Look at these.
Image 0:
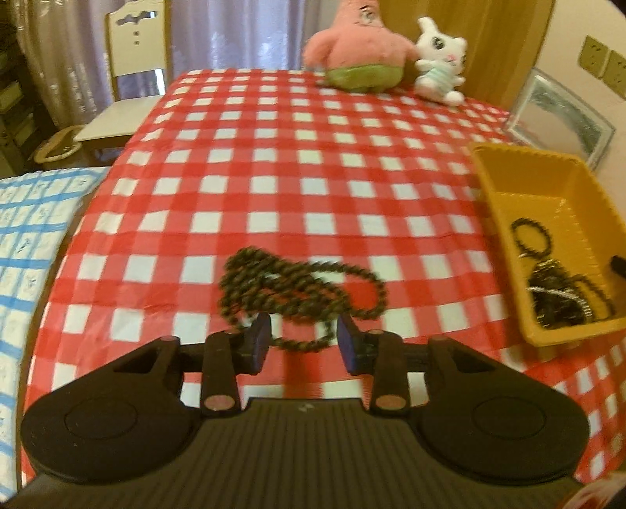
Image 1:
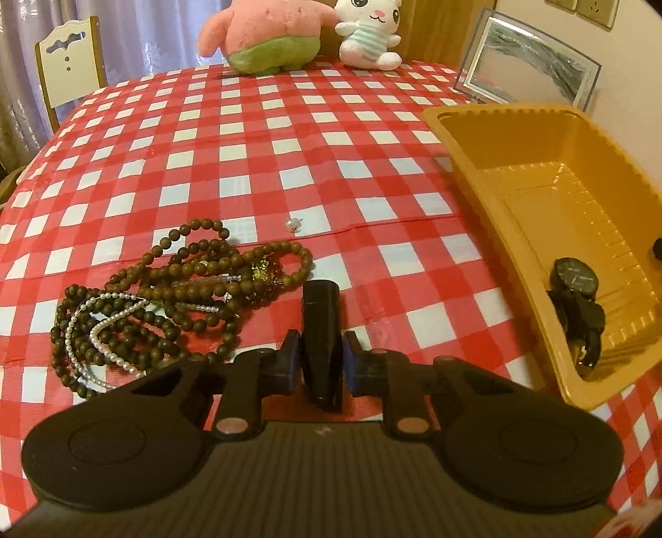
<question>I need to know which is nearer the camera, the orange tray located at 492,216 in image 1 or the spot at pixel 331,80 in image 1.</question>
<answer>Pretty sure it's the orange tray located at 492,216 in image 1.</answer>
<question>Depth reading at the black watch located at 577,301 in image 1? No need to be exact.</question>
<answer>Maybe 6 inches.</answer>
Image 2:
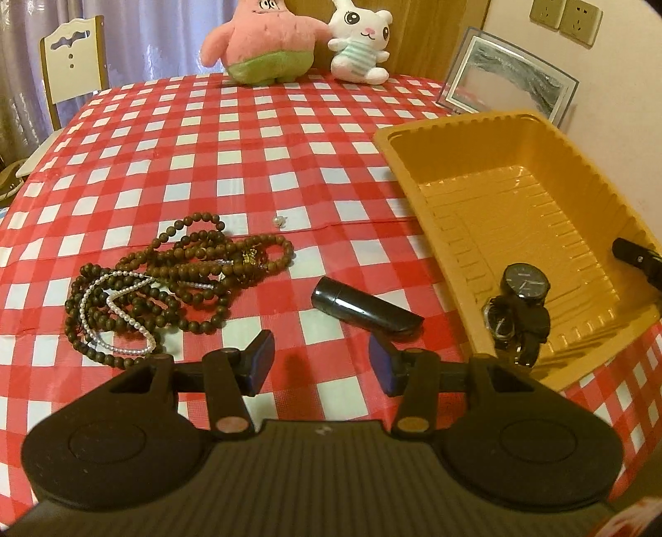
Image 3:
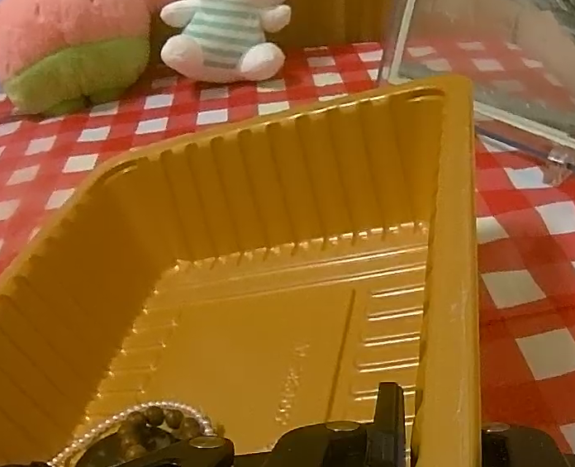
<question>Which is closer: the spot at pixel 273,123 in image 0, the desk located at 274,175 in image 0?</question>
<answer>The desk located at 274,175 in image 0 is nearer.</answer>
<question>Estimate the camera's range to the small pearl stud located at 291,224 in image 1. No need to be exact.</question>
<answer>Maybe 9 inches.</answer>
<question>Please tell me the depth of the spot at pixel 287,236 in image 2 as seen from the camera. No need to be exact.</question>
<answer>Looks like 10 inches.</answer>
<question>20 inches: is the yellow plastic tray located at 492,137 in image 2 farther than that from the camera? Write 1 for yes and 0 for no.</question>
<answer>0</answer>
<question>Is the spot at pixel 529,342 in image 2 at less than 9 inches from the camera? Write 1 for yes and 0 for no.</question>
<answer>1</answer>
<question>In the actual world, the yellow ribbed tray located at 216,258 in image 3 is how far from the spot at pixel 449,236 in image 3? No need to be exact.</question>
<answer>About 7 inches, straight-line.</answer>
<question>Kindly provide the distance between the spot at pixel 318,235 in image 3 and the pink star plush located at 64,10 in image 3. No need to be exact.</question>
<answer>About 14 inches.</answer>
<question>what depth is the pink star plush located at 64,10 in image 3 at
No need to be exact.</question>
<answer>Depth: 20 inches.</answer>
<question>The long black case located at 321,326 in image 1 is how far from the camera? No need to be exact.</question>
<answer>It's 6 inches away.</answer>
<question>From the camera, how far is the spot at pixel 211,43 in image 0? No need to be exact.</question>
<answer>Estimated at 43 inches.</answer>
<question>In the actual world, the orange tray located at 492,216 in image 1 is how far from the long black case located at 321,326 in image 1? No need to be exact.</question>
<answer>Best guess: 5 inches.</answer>
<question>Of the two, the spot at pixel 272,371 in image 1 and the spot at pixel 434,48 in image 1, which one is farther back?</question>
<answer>The farther one is the spot at pixel 434,48 in image 1.</answer>
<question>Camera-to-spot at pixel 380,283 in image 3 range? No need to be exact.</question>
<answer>The camera is 10 inches from the spot at pixel 380,283 in image 3.</answer>
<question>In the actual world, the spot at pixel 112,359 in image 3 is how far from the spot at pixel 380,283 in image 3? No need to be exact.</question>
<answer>They're about 5 inches apart.</answer>
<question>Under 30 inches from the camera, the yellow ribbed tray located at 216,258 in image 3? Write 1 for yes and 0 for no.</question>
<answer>1</answer>
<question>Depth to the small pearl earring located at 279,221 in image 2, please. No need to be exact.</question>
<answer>Around 10 inches.</answer>
